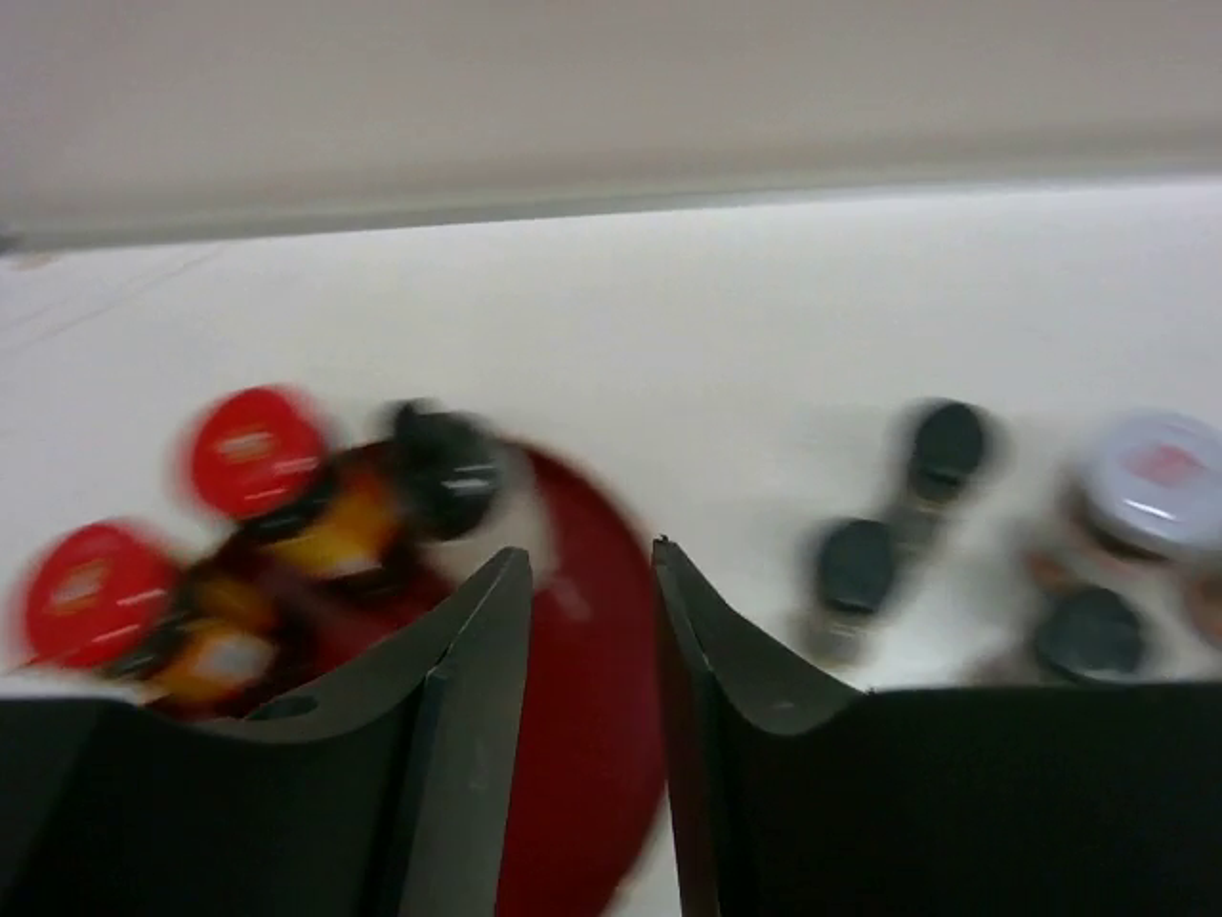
(1) Quick one: is the red cap at column 256, row 447 under 3.7 in wide?
Options: Yes | No
Solution: Yes
